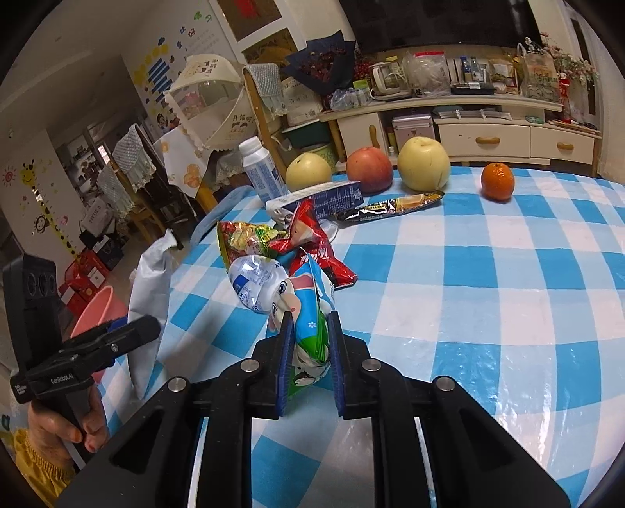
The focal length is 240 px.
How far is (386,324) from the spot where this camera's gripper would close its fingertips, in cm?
9.1

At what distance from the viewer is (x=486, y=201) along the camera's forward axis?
0.254m

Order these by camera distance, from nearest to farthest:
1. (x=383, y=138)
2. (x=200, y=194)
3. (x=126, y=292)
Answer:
(x=383, y=138) < (x=200, y=194) < (x=126, y=292)

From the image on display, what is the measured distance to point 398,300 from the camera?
20.7cm

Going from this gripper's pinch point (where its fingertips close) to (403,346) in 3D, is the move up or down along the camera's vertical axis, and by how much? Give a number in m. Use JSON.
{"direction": "down", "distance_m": 0.034}

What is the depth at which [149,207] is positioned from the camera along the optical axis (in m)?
1.416

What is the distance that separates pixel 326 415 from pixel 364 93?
1380mm

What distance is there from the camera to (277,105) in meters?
1.247

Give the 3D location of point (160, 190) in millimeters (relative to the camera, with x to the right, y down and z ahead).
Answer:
(-1024, -457, 1322)

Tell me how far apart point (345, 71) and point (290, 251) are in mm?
1331

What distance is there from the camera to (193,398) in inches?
2.47

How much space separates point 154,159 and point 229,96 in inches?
25.76

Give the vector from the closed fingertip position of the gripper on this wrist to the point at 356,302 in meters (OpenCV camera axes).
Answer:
(0.039, 0.005, 0.094)

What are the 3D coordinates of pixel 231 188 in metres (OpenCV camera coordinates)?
(-0.605, -0.512, 1.634)

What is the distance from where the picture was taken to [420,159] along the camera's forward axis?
27.9 centimetres

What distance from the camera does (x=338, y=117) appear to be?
45.97 inches

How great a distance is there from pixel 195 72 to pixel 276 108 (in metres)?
0.556

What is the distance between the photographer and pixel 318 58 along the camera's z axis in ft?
3.450

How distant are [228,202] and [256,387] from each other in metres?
0.534

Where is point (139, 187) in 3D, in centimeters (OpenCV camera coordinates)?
(-111.7, -45.6, 119.2)

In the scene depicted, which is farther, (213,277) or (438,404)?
(213,277)

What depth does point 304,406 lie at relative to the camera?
0.534 ft

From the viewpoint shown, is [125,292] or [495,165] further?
[125,292]

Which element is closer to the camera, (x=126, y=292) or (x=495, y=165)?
(x=495, y=165)

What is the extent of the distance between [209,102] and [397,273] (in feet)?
5.781

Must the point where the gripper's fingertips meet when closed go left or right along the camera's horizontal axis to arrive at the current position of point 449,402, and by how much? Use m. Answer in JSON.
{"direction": "right", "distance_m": 0.041}

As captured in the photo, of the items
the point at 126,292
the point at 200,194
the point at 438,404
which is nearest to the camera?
the point at 438,404
